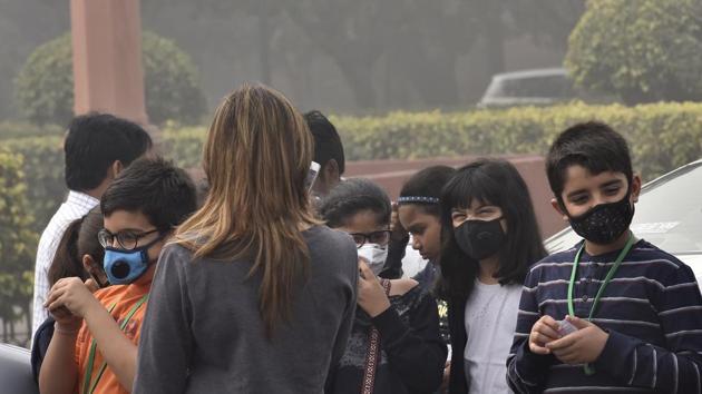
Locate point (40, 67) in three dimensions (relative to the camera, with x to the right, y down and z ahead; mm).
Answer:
(-4738, -1982, 33932)

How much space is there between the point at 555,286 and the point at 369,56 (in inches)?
1994

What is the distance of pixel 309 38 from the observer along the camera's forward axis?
189 ft

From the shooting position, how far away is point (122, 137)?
813 centimetres

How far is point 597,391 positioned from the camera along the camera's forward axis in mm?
5183

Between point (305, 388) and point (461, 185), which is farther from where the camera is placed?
point (461, 185)

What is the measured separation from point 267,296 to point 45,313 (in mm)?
3023

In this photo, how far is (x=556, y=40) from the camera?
5587 cm

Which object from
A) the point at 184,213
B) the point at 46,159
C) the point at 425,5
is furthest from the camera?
the point at 425,5

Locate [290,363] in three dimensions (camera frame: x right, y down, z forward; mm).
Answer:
(-127, 349, 4652)

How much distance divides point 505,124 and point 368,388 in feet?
75.1

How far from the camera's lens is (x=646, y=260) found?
5.20 m

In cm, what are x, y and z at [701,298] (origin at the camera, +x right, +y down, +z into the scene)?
(81, 24, 516)

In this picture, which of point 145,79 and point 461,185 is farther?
point 145,79

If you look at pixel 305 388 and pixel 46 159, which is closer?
pixel 305 388

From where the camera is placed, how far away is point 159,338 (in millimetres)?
4554

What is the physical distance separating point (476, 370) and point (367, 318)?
409mm

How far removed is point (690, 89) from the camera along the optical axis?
1217 inches

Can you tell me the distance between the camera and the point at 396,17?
177 ft

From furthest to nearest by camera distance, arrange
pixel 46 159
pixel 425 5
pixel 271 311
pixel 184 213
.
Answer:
pixel 425 5 > pixel 46 159 > pixel 184 213 > pixel 271 311

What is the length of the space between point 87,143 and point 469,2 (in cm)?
4669

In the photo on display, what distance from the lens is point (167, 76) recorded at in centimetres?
3514

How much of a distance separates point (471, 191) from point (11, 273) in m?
11.8
